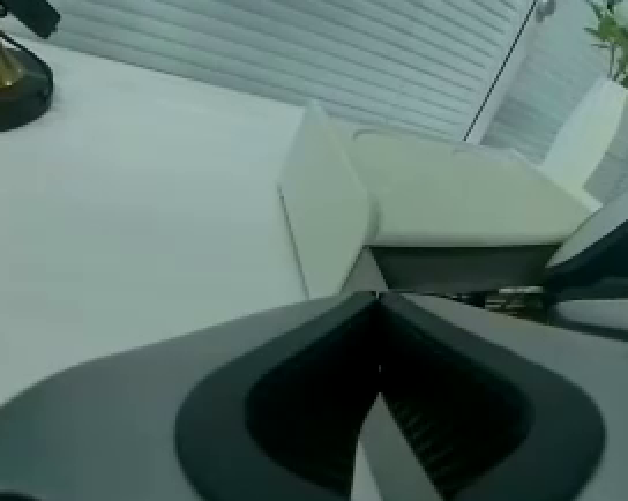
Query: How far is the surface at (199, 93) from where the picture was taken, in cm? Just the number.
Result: 40.4
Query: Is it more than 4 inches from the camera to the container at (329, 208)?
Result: yes
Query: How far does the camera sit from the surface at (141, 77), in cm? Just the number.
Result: 38.8
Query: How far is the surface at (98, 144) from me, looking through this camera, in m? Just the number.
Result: 0.270
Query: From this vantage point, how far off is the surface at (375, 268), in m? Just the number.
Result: 0.167
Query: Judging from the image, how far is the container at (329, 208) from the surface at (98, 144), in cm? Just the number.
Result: 20.9
